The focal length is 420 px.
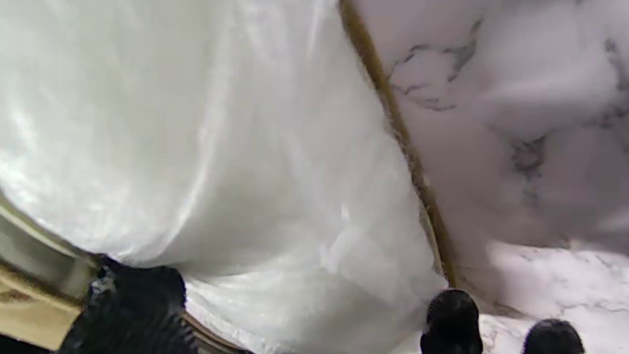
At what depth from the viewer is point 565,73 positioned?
0.107m

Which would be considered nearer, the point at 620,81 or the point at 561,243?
the point at 620,81

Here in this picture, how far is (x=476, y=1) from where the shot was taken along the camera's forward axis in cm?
10.6

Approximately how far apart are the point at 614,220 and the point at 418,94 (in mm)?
75

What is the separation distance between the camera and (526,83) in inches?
4.52

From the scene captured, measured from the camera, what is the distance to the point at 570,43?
0.101 m

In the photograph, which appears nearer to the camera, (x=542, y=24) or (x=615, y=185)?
(x=542, y=24)

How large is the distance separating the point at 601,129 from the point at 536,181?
2.9 centimetres

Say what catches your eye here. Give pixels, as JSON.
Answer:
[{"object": "white pillow", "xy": [142, 125]}]

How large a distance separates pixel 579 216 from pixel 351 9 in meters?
0.100

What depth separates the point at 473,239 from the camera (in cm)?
18.0

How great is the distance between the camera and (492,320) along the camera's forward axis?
22.8 cm

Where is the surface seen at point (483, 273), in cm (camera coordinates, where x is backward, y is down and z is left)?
(-19.6, 4.7, -8.1)

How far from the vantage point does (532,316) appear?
0.666 feet

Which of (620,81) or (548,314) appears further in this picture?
(548,314)

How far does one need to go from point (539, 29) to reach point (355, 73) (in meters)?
0.045

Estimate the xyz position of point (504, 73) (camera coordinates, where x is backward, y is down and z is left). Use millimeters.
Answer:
(-116, -27, -51)

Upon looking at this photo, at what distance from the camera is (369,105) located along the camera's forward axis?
0.404 feet
